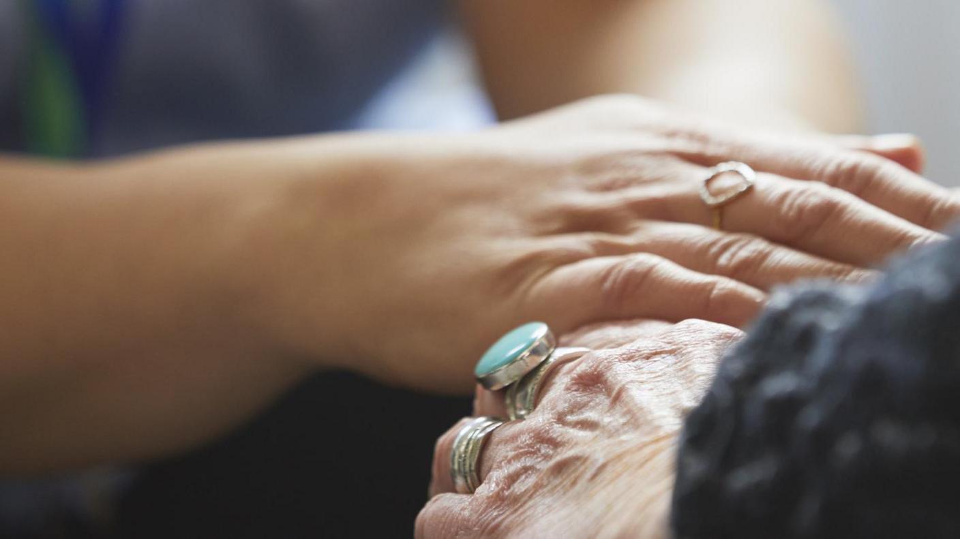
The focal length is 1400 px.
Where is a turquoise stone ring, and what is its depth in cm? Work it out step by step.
Pixel: (515, 355)
Edges: (477, 381), (549, 330)
Size in the image = √((549 − 477)² + (381 − 330)²) = 88 px
Actual size ≈ 2.0 cm
Distance = focal length × actual size / size in the image = 1400 × 2.0 / 88 = 31.8 cm
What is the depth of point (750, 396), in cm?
22.4
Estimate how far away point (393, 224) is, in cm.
38.4
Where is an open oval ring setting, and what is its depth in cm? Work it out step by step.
Pixel: (727, 194)
Edges: (713, 227), (744, 163)
Size in the image = √((744 − 713)² + (227 − 163)²) = 71 px
Actual size ≈ 1.8 cm
Distance = focal length × actual size / size in the image = 1400 × 1.8 / 71 = 35.5 cm
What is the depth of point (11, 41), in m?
0.484
